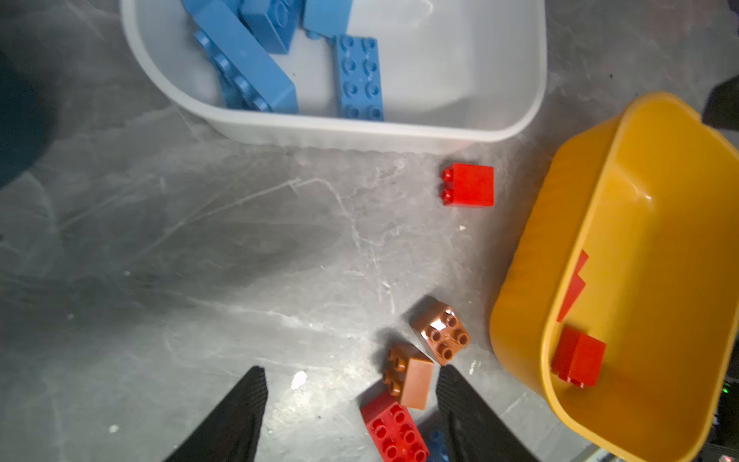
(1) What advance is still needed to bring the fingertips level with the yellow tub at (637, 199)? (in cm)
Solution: 18.8cm
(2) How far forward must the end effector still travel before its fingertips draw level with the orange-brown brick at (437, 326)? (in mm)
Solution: 84mm
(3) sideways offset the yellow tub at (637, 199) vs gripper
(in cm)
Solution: right by 29.4cm
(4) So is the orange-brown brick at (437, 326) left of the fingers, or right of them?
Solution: right
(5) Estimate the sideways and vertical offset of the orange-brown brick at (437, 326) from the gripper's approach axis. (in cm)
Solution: right by 6.3cm; down by 6.0cm
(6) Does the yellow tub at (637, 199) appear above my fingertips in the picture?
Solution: yes
